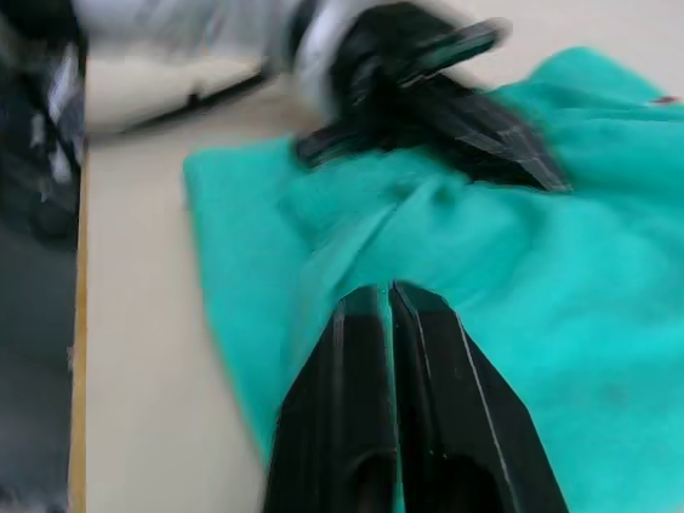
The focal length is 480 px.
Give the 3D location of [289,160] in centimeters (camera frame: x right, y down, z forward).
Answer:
(-2.2, -4.1, 20.5)

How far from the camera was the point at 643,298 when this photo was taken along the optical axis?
13.5cm

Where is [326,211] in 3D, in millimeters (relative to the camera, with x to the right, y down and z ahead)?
(-6, -17, 181)

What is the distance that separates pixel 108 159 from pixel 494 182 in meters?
0.201

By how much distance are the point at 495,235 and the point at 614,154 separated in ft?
0.232

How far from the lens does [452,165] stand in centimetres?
19.3

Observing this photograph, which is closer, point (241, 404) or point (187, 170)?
point (241, 404)

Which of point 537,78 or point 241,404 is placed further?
point 537,78

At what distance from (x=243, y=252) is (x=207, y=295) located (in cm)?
2.0

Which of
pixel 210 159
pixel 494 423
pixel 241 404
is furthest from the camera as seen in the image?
pixel 210 159

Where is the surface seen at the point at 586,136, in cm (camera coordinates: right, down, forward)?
(9.6, -4.7, 18.4)

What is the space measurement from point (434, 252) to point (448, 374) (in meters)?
0.076

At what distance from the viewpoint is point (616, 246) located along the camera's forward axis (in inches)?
5.78

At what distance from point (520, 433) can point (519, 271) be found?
3.30 inches

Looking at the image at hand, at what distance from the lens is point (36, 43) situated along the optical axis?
0.744 feet

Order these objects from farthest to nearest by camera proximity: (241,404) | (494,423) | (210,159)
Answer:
1. (210,159)
2. (241,404)
3. (494,423)

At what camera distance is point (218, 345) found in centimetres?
17.2

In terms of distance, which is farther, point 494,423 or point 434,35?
point 434,35

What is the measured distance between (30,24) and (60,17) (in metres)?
0.014

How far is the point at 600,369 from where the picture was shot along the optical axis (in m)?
0.123

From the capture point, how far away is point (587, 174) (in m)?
0.175

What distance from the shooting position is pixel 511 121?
0.184 m

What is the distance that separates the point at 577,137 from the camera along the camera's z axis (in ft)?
0.608
